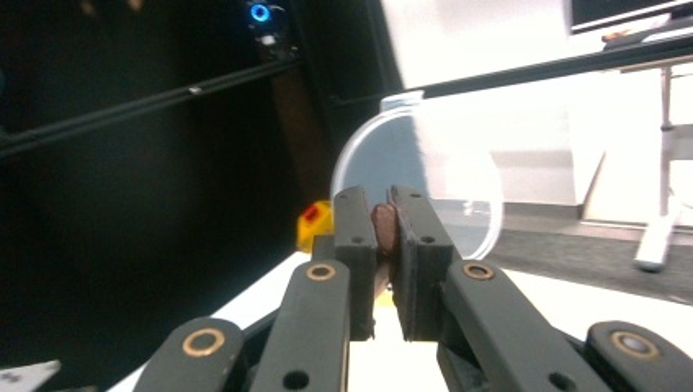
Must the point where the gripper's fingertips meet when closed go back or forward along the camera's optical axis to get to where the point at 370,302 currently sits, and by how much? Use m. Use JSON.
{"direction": "back", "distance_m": 0.029}

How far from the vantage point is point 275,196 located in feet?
5.099

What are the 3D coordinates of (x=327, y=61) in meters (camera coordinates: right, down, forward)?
(-0.077, -0.568, 1.499)

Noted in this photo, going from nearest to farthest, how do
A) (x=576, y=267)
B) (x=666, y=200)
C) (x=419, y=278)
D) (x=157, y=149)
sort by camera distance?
(x=419, y=278) → (x=157, y=149) → (x=576, y=267) → (x=666, y=200)

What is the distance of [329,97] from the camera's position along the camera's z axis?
1556mm

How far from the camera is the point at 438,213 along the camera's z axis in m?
0.281

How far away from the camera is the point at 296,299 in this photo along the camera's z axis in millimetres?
63

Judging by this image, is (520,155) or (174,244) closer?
(174,244)

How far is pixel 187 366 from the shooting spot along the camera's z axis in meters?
0.051

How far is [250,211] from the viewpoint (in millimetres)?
1473

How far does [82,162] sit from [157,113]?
0.266 meters

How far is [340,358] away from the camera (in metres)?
0.051

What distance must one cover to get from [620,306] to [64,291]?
53.45 inches

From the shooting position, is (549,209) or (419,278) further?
(549,209)

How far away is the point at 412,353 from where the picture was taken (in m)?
0.412

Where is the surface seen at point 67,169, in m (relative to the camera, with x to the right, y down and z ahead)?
(-0.815, -0.078, 1.033)

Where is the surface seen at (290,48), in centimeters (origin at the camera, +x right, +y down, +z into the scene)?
(-23.1, -61.2, 147.1)

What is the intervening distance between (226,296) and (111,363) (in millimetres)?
419

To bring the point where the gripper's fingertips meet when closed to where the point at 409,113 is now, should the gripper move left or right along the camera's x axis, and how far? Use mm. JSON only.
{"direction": "right", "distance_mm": 43}

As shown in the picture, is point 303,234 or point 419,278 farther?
point 303,234

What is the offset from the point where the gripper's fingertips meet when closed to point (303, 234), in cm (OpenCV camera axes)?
(-19.7, 16.5, 145.5)

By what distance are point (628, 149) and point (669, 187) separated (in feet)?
0.754

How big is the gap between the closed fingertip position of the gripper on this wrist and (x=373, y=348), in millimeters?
370

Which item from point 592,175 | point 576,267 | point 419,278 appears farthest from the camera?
point 592,175

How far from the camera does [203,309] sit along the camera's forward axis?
1364 mm

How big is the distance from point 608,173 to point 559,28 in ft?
3.152

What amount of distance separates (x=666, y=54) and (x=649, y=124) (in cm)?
74.4
